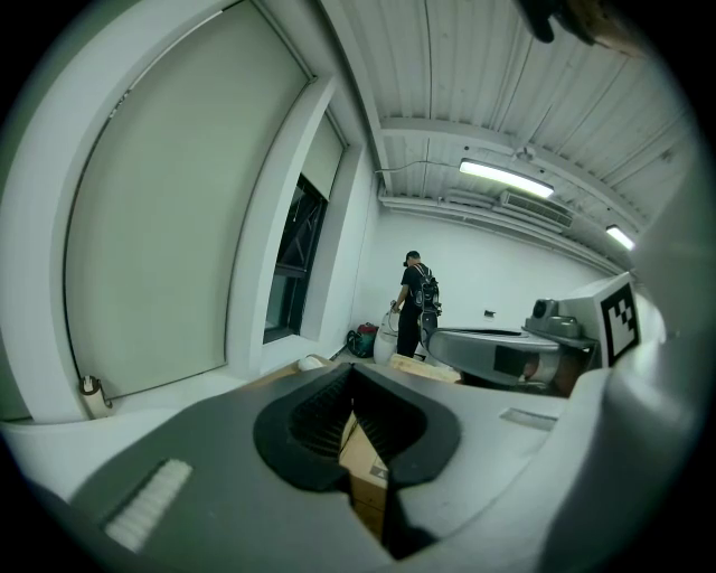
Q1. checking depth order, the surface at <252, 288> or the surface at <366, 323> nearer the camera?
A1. surface at <252, 288>

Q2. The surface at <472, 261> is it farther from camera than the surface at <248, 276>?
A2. Yes

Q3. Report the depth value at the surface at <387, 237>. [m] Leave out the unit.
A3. 2.97

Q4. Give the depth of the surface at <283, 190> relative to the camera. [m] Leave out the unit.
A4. 0.79

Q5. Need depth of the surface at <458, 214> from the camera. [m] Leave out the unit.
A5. 2.40

